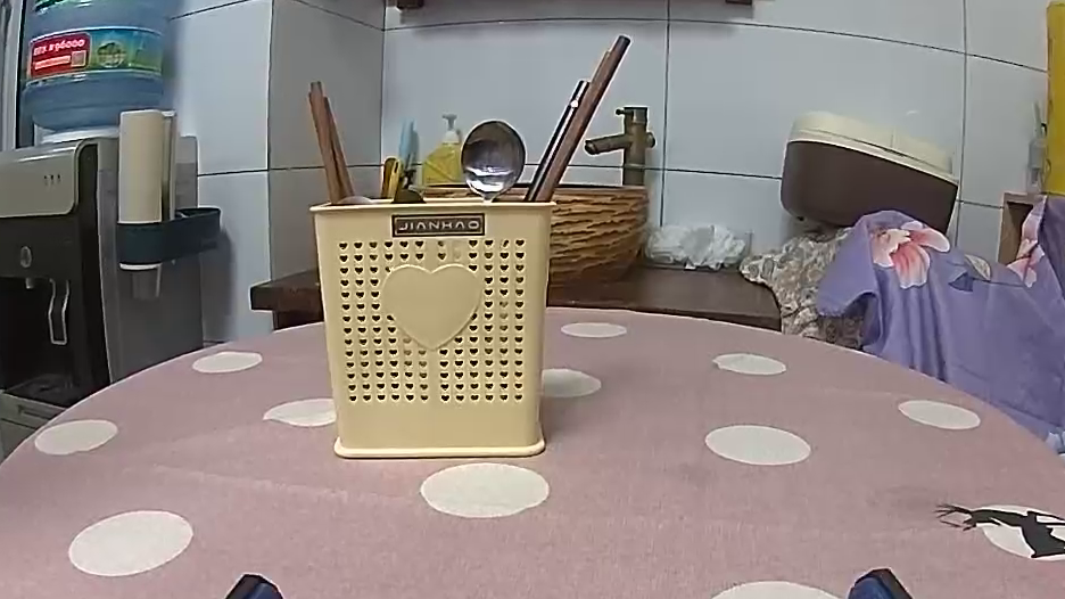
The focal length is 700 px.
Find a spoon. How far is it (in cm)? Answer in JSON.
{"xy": [490, 150], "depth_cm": 43.5}
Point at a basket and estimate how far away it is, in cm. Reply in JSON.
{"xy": [434, 295], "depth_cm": 39.6}
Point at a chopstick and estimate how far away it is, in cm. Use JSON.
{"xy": [338, 181], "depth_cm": 42.4}
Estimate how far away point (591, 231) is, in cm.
97.7
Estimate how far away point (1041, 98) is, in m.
1.075
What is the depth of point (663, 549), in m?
0.328
